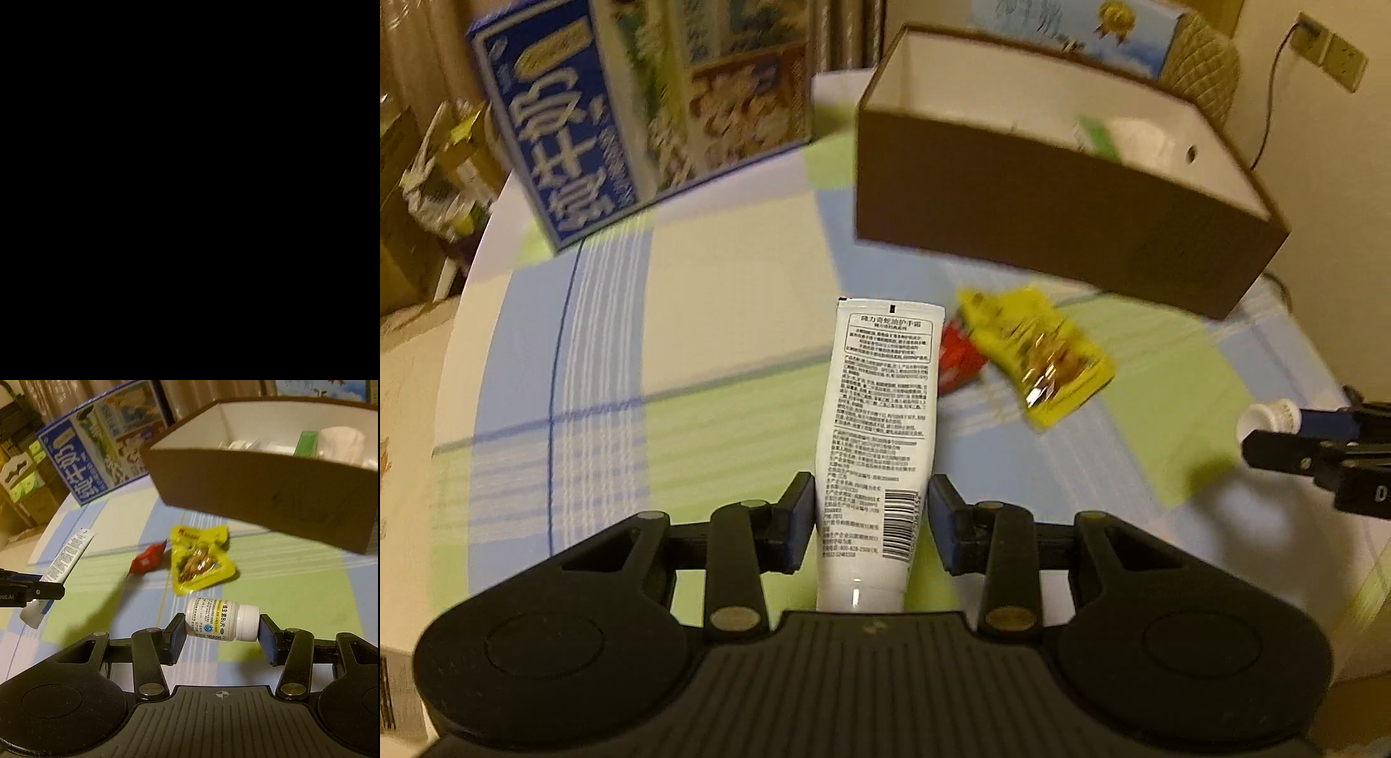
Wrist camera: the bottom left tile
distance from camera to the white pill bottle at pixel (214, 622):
13 centimeters
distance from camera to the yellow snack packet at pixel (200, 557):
30 centimeters
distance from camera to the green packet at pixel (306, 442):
35 centimeters
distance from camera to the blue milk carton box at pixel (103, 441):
43 centimeters
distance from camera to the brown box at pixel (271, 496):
28 centimeters
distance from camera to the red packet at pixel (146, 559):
32 centimeters
